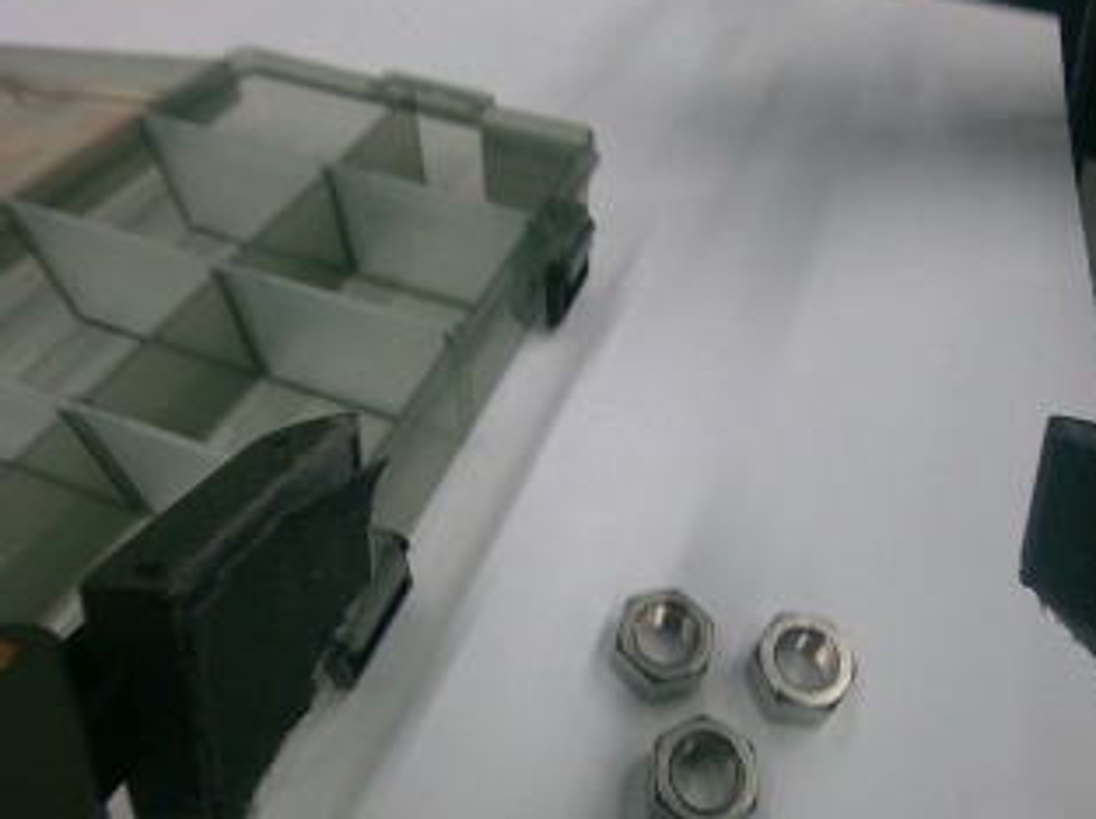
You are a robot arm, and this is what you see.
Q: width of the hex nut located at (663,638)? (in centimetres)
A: 2.1 cm
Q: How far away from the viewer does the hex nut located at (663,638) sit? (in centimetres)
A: 17.5 cm
